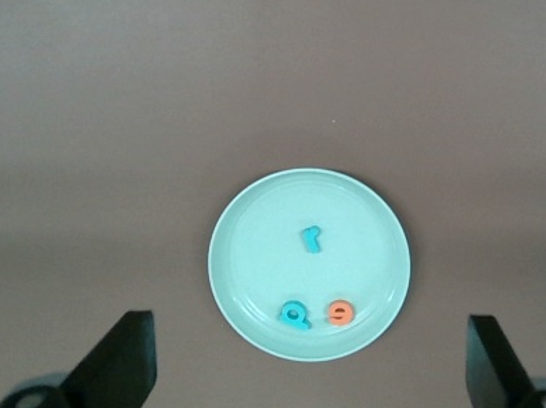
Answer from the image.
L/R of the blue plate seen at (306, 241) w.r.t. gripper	Left
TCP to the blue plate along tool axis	14.5 inches
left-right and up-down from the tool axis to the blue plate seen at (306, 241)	Left by 1.2 inches / down by 3.7 inches
